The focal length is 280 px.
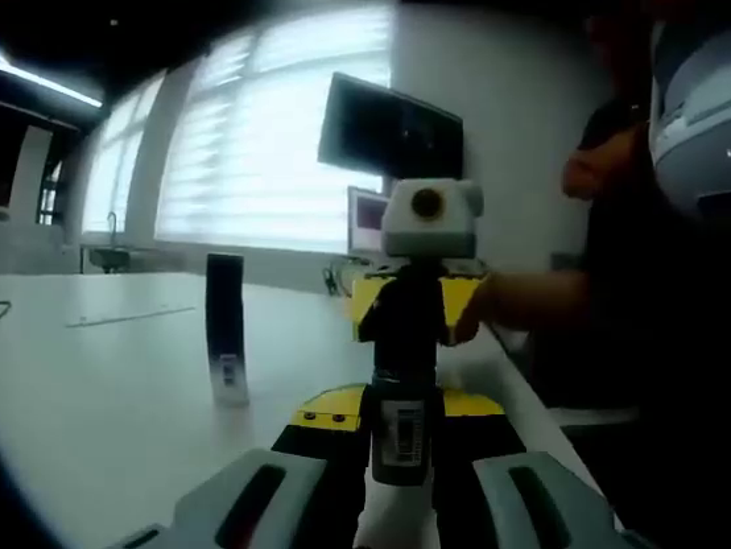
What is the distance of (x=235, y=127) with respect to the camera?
1.507m

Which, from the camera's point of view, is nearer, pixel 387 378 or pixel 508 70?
pixel 387 378

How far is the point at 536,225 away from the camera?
106.7 centimetres

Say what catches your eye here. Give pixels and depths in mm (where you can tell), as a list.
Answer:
- dark cosmetic bottle (403, 442): 93 mm
- monitor (392, 132): 959 mm
- person (696, 290)
- white table (87, 395)
- cap (405, 343): 104 mm

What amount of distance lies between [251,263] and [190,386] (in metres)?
1.354

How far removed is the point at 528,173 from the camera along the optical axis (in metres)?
1.067

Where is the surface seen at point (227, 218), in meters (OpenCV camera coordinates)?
(-0.835, -0.329, 1.522)

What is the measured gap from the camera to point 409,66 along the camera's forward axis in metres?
1.208

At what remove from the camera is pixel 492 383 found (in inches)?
10.92

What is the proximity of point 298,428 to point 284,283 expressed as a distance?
1.406m

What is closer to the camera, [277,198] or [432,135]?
[432,135]

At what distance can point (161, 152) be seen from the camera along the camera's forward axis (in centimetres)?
172.0

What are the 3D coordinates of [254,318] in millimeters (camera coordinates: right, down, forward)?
(-206, 81, 484)

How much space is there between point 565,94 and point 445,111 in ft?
2.506

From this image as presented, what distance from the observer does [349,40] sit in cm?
130.9

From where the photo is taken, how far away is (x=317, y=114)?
136.0cm

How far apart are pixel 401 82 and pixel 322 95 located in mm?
455

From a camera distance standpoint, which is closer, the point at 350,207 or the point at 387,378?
the point at 387,378
